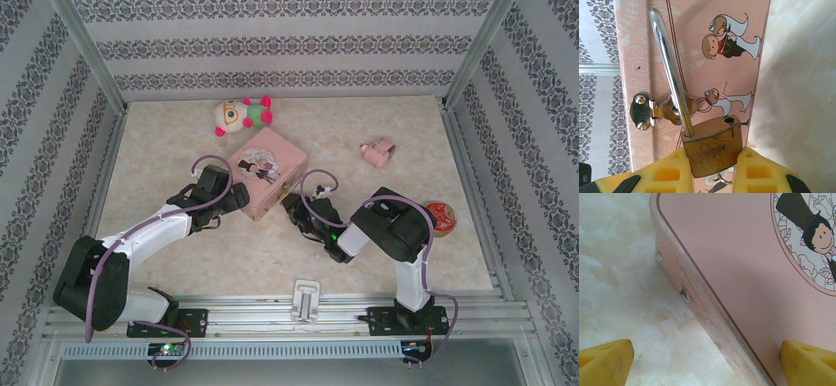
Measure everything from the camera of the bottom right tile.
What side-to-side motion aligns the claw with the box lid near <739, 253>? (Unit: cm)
Right by 2.0 cm
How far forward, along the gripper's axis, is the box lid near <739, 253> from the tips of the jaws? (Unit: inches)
1.0 in
